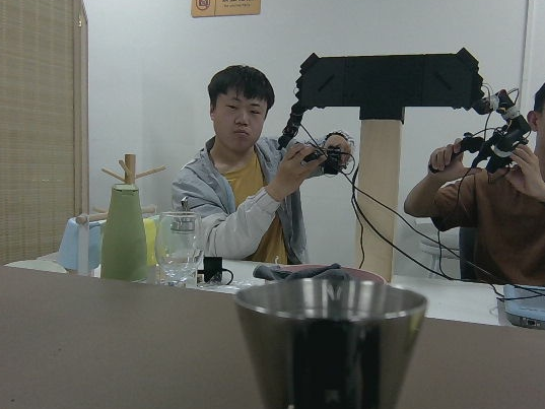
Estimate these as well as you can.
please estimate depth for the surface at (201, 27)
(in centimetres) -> 265.1 centimetres
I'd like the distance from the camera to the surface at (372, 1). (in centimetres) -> 238.3 centimetres
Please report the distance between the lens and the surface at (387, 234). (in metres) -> 1.142 metres
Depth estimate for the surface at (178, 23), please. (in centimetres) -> 268.8 centimetres
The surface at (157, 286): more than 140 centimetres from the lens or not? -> no
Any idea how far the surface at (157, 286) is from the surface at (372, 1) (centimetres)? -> 217.3 centimetres
